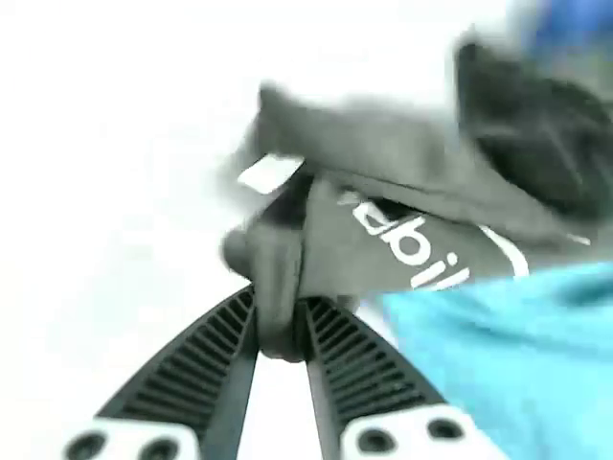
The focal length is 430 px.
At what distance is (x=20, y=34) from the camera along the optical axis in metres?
0.267

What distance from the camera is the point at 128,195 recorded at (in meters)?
0.263

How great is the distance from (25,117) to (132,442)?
262 millimetres

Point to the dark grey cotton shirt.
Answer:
(383,183)

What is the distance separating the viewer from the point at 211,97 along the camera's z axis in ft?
0.856

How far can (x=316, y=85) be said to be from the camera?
25.8 cm

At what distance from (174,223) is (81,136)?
7.8 centimetres

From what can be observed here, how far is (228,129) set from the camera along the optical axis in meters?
0.260

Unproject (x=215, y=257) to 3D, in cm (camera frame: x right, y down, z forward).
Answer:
(-5.4, 1.6, 25.8)

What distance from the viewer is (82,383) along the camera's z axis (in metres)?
0.265

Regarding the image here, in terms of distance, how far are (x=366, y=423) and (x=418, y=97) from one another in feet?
0.719

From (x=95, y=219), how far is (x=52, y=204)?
2.9 cm

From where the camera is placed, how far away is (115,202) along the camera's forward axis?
0.862ft

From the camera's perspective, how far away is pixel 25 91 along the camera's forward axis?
10.39 inches

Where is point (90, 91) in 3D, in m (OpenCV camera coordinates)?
(-0.130, -0.084, 0.262)
